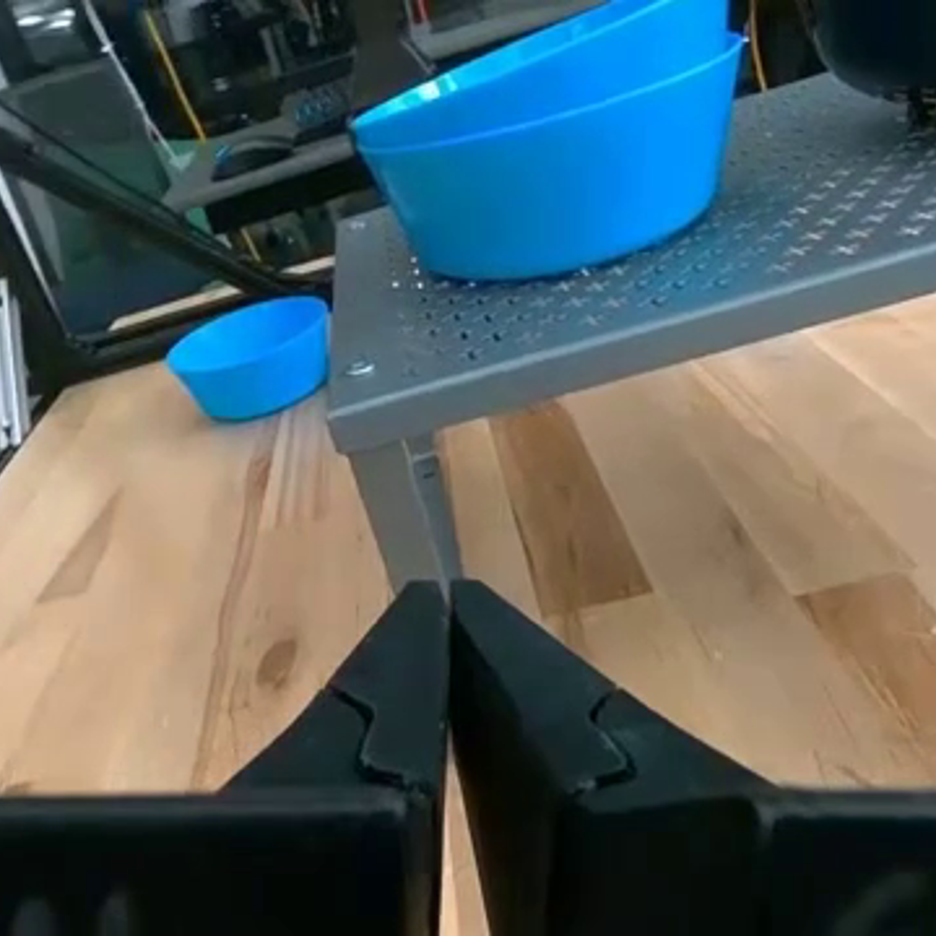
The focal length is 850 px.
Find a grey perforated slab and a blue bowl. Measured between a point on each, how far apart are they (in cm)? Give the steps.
Grey perforated slab: pixel (872, 211), depth: about 22.9 cm
Blue bowl: pixel (544, 196), depth: about 23.2 cm
Gap in the image plane: about 8.9 cm
Depth gap = 23.2 - 22.9 = 0.3 cm
Total distance = sqrt(gap in the image plane^2 + depth gap^2) = sqrt(8.9^2 + 0.3^2) = 8.9 cm
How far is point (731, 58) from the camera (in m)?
0.231
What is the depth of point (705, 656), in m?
0.291
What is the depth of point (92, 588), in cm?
45.4
